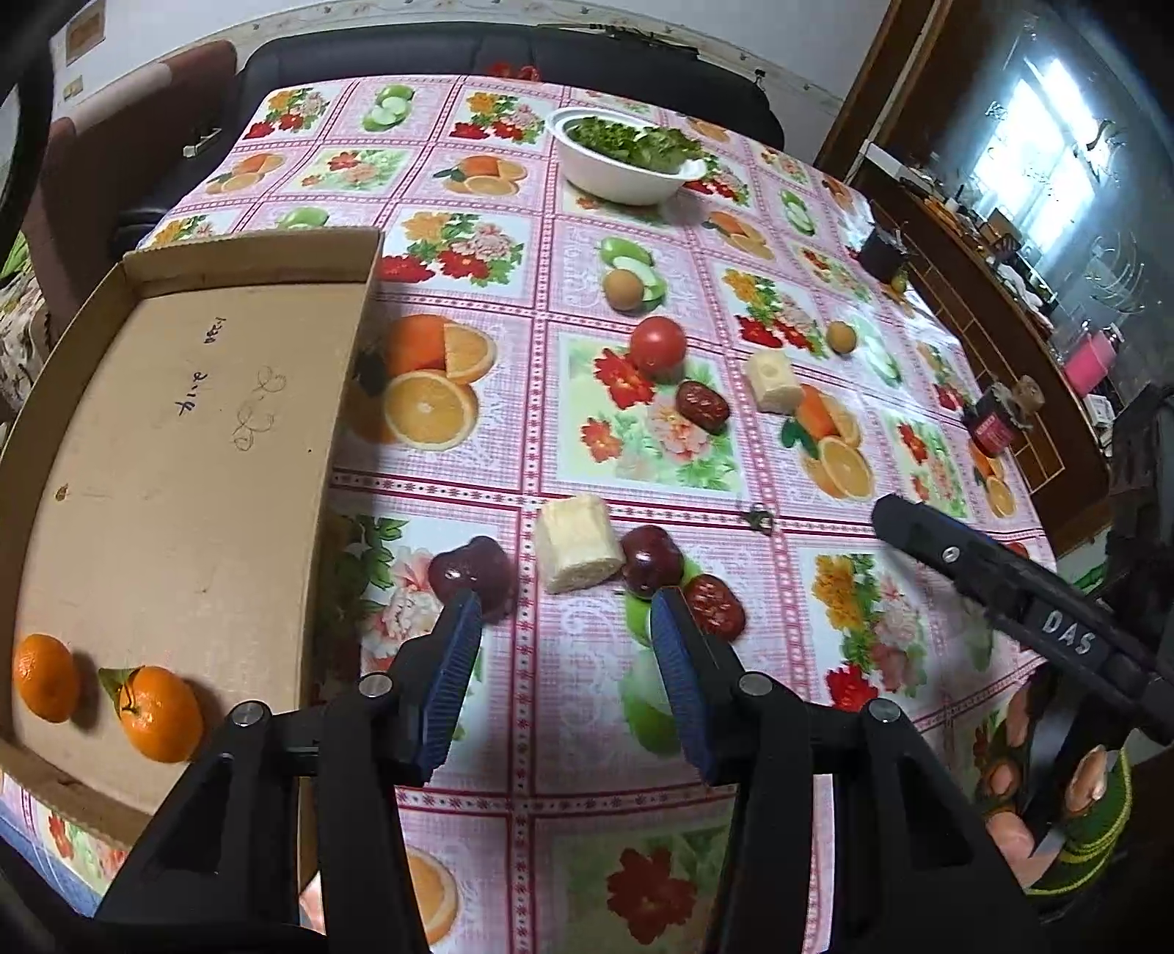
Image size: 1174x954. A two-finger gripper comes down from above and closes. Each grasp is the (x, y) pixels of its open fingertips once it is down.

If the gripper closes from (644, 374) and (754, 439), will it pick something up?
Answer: No

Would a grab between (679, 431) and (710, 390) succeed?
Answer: Yes

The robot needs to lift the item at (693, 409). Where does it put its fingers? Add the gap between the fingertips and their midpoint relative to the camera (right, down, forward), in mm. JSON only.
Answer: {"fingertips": [[696, 369], [706, 462]], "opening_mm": 66, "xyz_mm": [73, -37, 232]}

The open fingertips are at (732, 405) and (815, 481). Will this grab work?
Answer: No

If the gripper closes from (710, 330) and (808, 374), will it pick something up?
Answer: No

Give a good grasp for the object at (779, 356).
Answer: [[729, 356], [807, 423]]

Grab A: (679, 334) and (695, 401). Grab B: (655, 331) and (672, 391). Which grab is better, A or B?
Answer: B

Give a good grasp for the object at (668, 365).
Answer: [[611, 350], [692, 368]]

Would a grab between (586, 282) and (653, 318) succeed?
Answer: Yes

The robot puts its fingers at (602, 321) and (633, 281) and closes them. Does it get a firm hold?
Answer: Yes

